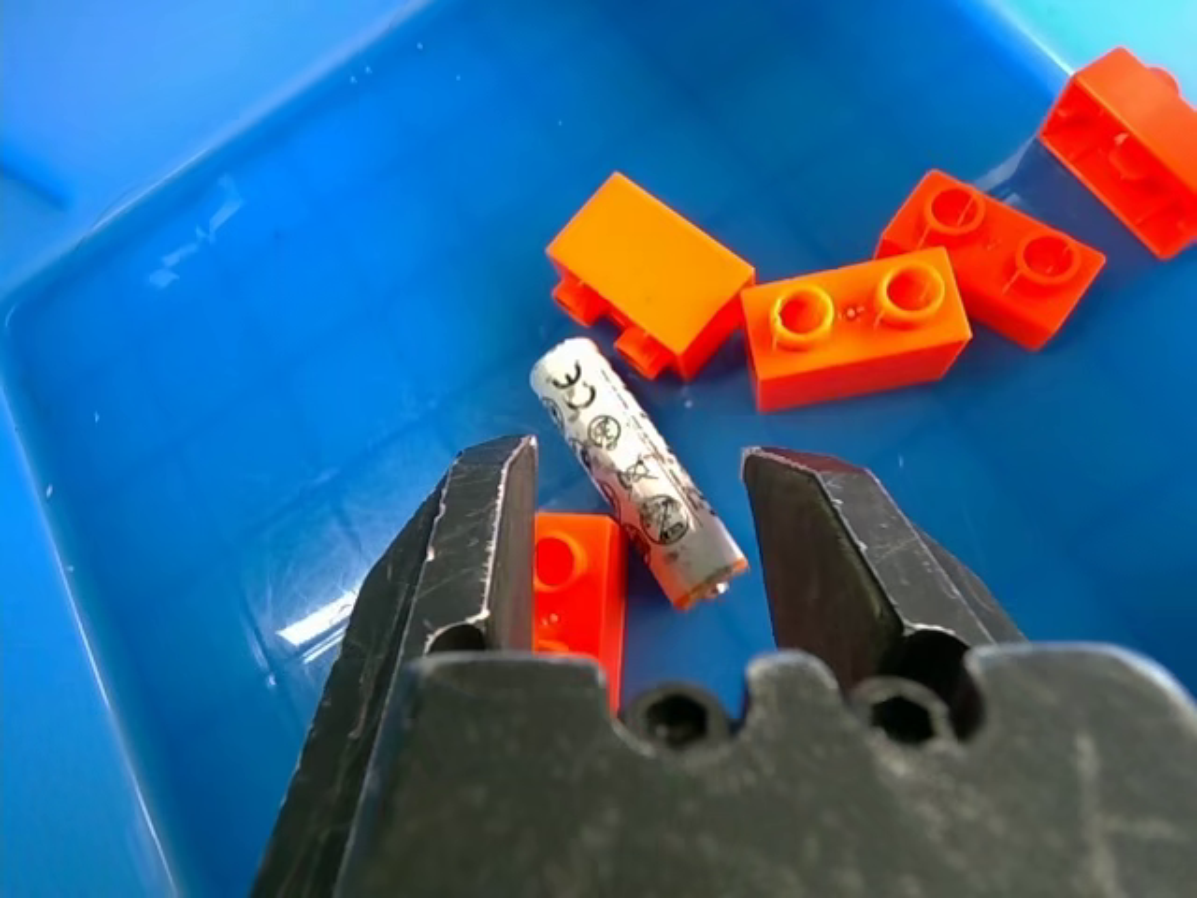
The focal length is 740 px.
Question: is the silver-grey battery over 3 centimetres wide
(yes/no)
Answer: no

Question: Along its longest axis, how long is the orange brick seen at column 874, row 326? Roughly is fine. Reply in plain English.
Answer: 3 centimetres, roughly.

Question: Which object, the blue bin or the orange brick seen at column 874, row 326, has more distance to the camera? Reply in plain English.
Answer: Probably the blue bin.

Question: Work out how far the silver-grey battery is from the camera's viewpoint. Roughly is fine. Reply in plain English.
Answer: 12 centimetres from the camera.

